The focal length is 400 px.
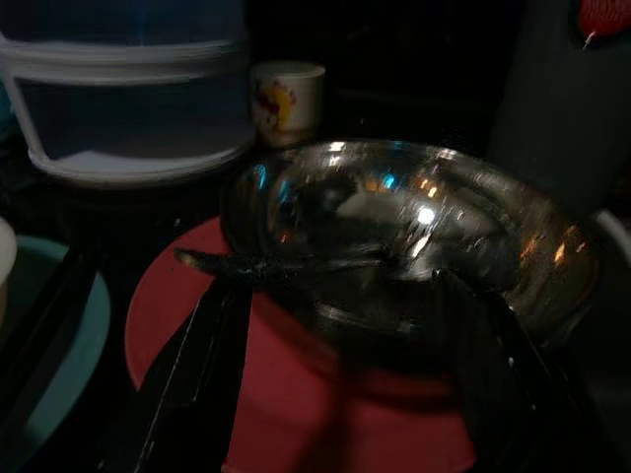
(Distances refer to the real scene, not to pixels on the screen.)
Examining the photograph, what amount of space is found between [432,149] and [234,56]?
23.0cm

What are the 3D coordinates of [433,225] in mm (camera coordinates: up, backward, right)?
(3, -216, 62)

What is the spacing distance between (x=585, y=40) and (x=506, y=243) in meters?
0.189

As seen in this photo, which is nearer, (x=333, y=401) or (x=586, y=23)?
(x=333, y=401)

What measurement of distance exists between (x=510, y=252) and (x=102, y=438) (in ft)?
0.651

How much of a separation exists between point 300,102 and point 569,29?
248 millimetres

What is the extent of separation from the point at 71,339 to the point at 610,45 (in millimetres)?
382

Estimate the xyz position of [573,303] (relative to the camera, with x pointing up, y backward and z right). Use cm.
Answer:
(-2.8, -15.0, 9.7)

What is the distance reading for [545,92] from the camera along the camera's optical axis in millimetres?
310

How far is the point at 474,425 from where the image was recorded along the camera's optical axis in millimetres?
80

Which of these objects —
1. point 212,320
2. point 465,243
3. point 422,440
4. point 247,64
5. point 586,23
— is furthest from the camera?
point 247,64

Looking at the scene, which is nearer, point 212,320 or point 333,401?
point 212,320

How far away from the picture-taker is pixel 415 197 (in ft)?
0.740

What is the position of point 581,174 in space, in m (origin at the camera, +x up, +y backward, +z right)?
(0.046, -0.332, 0.221)

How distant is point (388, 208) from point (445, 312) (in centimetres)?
12.5

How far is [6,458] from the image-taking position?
147mm

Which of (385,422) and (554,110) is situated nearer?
(385,422)

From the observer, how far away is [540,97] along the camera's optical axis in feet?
1.033

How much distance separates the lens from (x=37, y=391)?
0.565ft

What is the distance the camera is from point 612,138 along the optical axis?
0.316m

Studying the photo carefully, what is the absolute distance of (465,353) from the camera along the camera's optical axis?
8.8 cm

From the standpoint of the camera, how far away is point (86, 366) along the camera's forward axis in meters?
0.182

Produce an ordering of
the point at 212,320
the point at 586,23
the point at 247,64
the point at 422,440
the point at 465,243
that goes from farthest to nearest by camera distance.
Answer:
the point at 247,64
the point at 586,23
the point at 465,243
the point at 422,440
the point at 212,320
